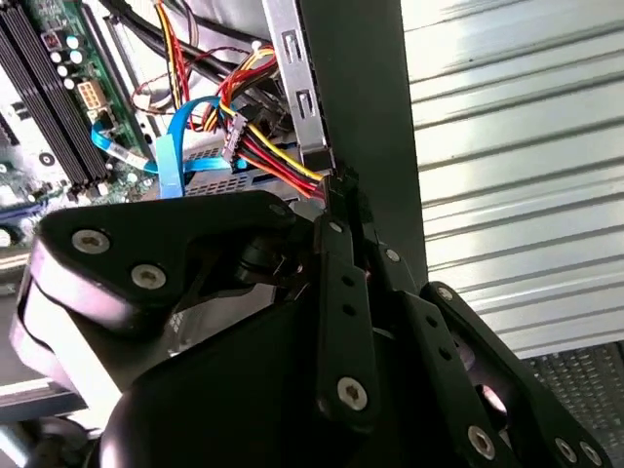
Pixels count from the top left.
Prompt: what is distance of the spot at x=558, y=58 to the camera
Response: 0.310 metres

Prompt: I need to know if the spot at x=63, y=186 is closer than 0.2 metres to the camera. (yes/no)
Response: no

